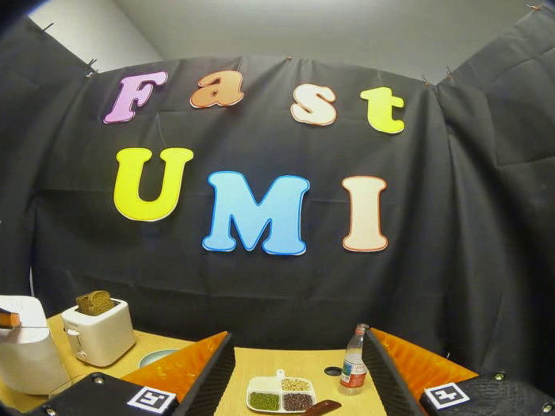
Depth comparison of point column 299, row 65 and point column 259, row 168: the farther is point column 299, row 65.
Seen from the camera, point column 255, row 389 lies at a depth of 0.441 m.
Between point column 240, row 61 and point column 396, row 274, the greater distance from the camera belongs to point column 240, row 61.
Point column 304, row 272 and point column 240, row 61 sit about 1.100 m from each other.
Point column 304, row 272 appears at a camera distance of 0.836 m.
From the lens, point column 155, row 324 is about 0.794 m away.
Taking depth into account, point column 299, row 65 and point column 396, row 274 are 1.133 m apart.
